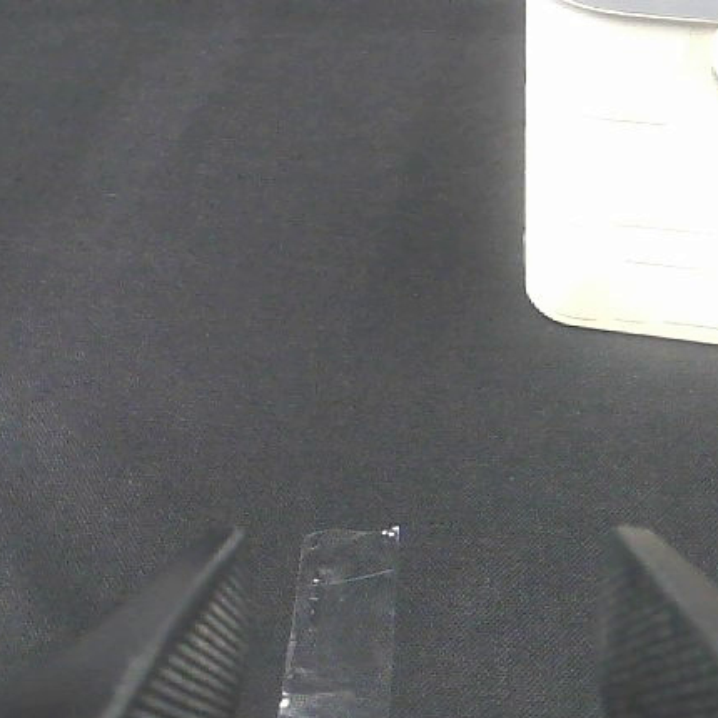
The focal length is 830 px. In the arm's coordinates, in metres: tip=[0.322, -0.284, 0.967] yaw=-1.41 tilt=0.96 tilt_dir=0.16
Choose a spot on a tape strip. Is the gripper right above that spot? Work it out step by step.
Tape strip: at (341, 653)
Where the gripper would land: below the image
Error right in the image ~ -0.028 m
Error up in the image ~ 0.058 m
Image right, in the arm's axes = (cos(yaw), sin(yaw)) = (cos(-1.41), sin(-1.41)) = (0.160, -0.987)
Image up, in the arm's axes = (-sin(yaw), cos(yaw)) = (0.987, 0.160)
Move = error right * image right + error up * image up = -0.028 * (0.160, -0.987) + 0.058 * (0.987, 0.160) = (0.053, 0.037) m
New position = tip + move = (0.322, -0.284) + (0.053, 0.037) = (0.375, -0.247) m
Length of the move = sqrt(0.053**2 + 0.037**2) = 0.065 m
Lined up (within 0.02 m)? 0.065 >= 0.02, so no
